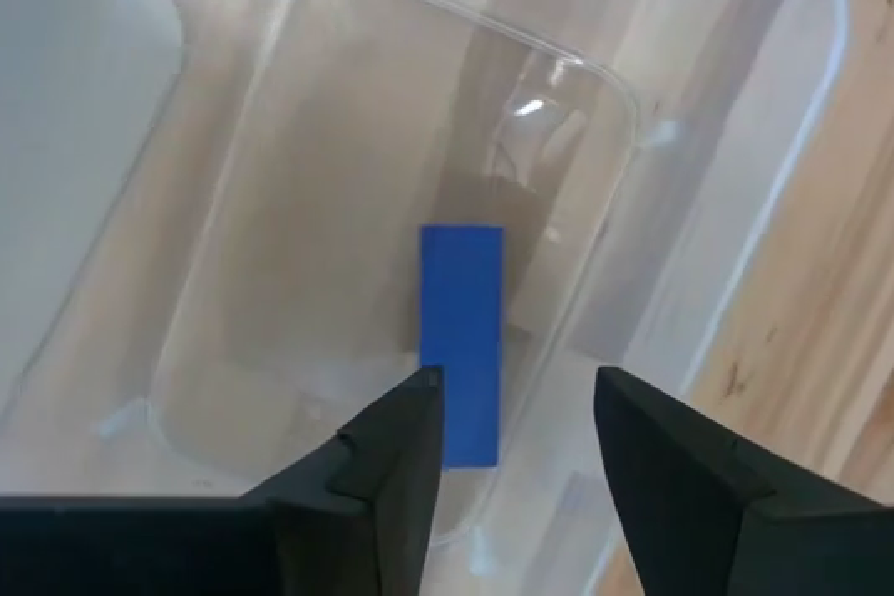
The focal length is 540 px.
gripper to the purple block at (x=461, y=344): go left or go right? left
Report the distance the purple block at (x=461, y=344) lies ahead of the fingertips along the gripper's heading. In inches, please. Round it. 2 inches
